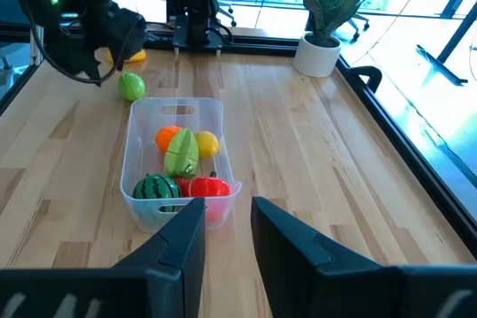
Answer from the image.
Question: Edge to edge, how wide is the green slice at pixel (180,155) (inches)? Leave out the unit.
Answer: 1.7

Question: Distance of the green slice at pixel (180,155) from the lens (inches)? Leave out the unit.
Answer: 15.1

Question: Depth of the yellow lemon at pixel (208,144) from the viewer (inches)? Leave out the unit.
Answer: 16.3

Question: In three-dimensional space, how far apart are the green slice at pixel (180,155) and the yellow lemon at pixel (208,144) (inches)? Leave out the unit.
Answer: 2.1

